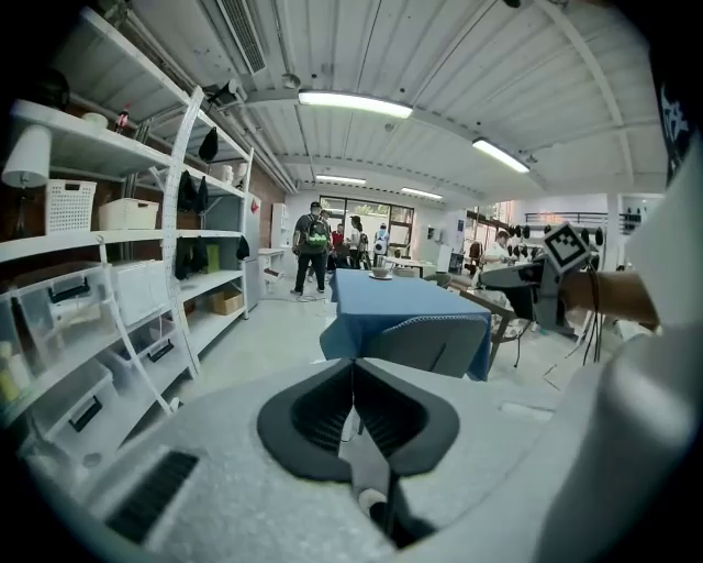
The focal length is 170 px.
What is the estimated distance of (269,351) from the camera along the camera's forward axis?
1.376 metres

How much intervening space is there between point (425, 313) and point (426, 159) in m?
3.678

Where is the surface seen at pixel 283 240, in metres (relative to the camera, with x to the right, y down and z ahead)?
(-1.943, -1.075, 4.519)

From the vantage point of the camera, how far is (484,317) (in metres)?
0.544

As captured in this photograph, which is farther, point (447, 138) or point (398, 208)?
point (398, 208)

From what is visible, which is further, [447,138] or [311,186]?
[311,186]

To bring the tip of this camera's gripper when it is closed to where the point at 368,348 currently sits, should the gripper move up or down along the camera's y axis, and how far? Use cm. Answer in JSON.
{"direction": "down", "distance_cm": 18.3}

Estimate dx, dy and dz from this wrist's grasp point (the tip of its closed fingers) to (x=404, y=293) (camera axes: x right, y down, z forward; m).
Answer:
(0.239, 0.019, 0.638)

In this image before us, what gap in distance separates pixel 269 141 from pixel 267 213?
1.702 meters

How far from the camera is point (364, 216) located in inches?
196.76

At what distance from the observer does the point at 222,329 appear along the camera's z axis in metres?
1.305

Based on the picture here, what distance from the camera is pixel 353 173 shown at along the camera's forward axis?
403.5cm

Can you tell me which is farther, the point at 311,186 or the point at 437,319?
the point at 311,186

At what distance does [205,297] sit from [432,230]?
6.070 m

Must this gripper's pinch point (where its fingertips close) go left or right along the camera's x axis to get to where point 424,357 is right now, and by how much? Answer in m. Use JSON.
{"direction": "right", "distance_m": 0.219}

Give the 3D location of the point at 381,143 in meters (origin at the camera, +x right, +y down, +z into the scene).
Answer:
(0.555, -2.466, 2.536)

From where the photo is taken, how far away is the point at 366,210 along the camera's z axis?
497.1 centimetres

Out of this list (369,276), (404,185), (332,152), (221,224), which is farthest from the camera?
(404,185)

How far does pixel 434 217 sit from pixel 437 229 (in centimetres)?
44.2

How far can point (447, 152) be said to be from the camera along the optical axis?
2.363 m

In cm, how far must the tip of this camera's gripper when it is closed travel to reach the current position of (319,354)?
152.7

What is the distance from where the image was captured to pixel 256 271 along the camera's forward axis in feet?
7.143

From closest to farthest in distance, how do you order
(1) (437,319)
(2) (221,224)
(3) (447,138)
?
(1) (437,319) → (2) (221,224) → (3) (447,138)

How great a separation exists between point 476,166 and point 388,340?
13.210 feet

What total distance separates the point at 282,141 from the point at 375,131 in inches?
69.67

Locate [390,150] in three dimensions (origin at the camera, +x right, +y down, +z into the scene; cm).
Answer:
(75.8, -248.3, 271.9)

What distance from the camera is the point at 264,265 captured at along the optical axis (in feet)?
8.643
